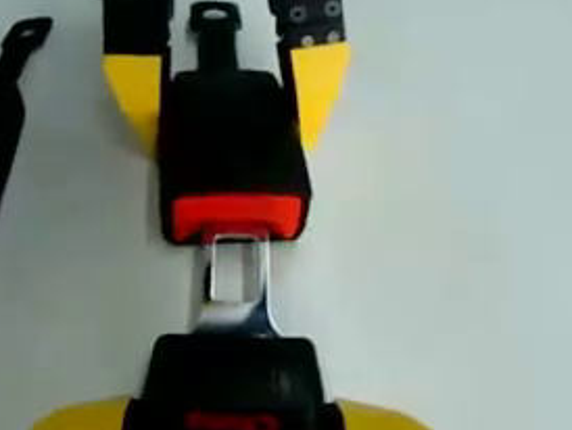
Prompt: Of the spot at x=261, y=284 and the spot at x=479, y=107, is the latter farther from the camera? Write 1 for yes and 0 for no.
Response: 1

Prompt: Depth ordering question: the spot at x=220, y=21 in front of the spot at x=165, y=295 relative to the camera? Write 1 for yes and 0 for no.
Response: 0

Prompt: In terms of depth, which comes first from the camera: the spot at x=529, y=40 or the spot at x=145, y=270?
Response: The spot at x=145, y=270.

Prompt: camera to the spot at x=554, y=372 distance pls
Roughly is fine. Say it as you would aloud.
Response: One hundred fifty-two millimetres.

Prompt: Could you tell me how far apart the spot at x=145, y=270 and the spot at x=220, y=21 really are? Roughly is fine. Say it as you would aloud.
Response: One hundred forty-six millimetres.

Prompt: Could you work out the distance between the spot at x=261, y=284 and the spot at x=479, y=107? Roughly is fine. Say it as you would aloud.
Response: One hundred sixty-eight millimetres.

